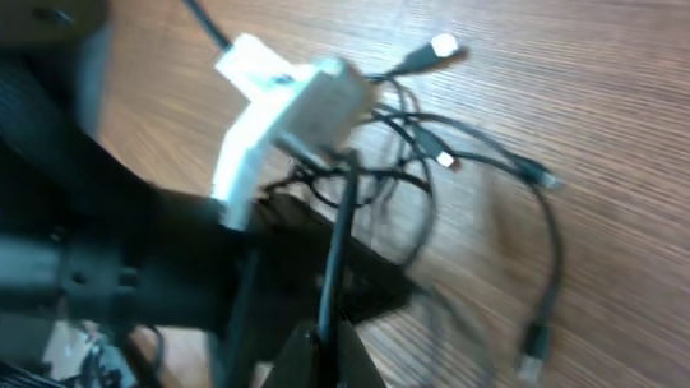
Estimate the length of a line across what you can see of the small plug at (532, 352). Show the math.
Actual size ≈ 3.4 cm
Endpoints: (523, 380), (542, 325)
Size in pixels = √((542 - 523)² + (380 - 325)²) = 58 px
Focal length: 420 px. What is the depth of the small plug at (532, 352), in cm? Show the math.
Depth = focal length · actual size / size in pixels = 420 · 3.4 / 58 = 24.6 cm
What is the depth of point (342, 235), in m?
0.11
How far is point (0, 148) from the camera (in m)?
0.11
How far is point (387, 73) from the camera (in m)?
0.33
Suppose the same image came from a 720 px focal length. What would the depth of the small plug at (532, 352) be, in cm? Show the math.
Depth = focal length · actual size / size in pixels = 720 · 3.4 / 58 = 42.2 cm
